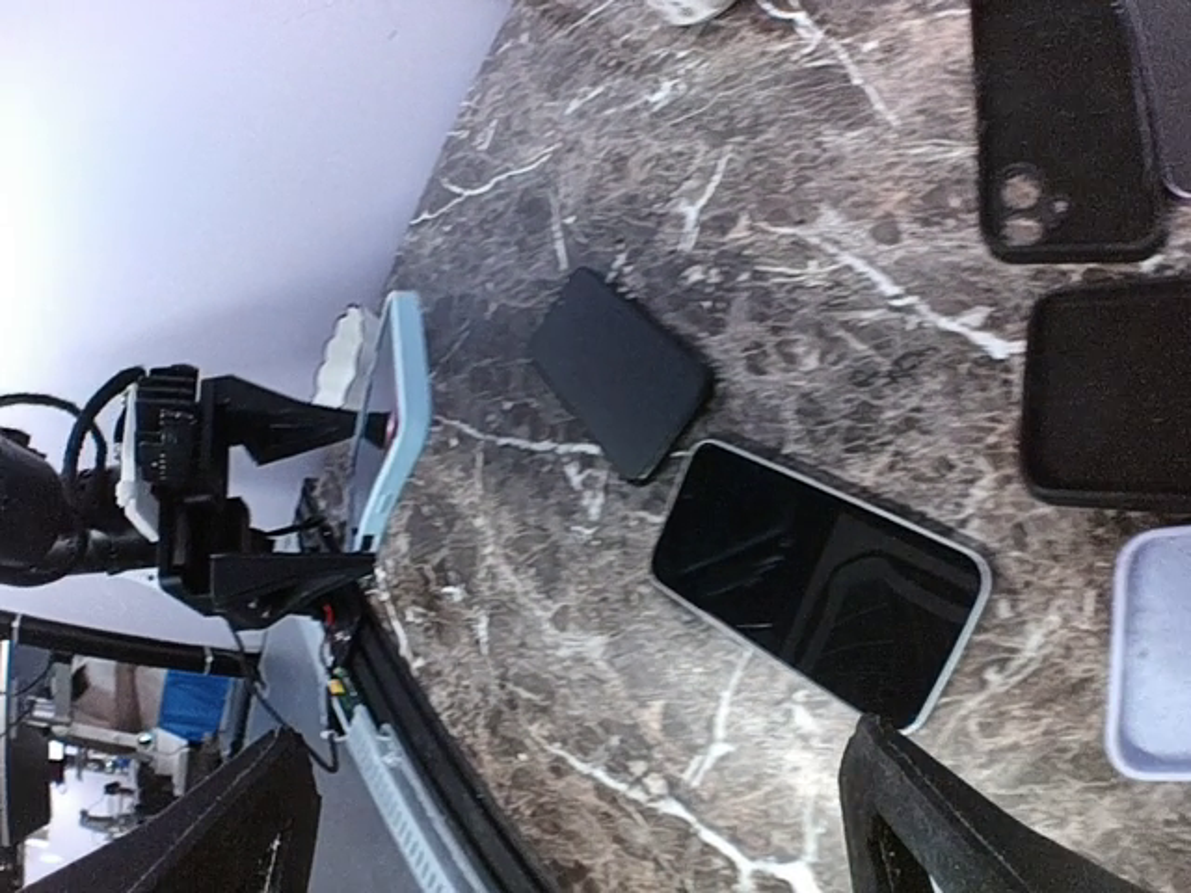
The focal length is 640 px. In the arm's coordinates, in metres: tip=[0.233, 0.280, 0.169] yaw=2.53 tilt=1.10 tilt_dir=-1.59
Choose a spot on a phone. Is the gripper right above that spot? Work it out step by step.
Phone: pixel (845, 590)
Going straight down, the gripper lands at: (910, 706)
Gap right in the image ≈ -0.021 m
Gap up in the image ≈ 0.046 m
Image right, in the arm's axes = (cos(yaw), sin(yaw)) = (cos(2.53), sin(2.53)) = (-0.819, 0.574)
Image up, in the arm's axes = (-sin(yaw), cos(yaw)) = (-0.574, -0.819)
Move = gap right · image right + gap up · image up = -0.021 · (-0.819, 0.574) + 0.046 · (-0.574, -0.819) = (-0.009, -0.050) m
Goal = tip + move = (0.233, 0.280) + (-0.009, -0.050) = (0.224, 0.230) m
Distance to move = √((-0.009)² + (-0.050)²) = 0.051 m
Lined up (within 0.02 m)? 0.051 ≥ 0.02, so no
